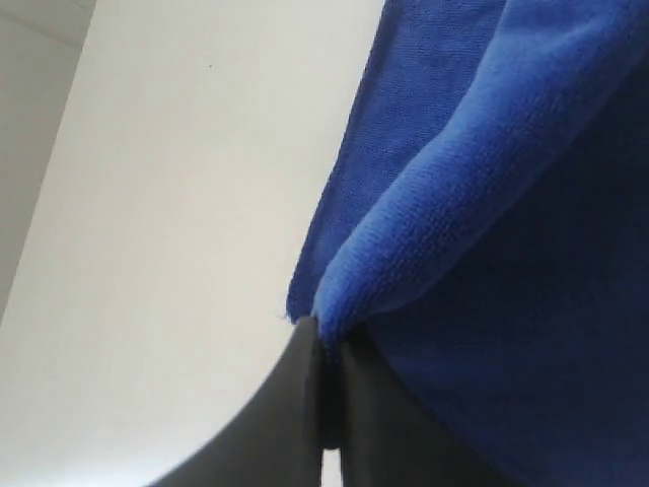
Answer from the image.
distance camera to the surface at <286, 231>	26.2cm
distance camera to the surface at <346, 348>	9.9cm
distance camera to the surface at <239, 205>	28.7cm
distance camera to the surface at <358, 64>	25.1cm
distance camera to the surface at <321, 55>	26.6cm
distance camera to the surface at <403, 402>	8.0cm
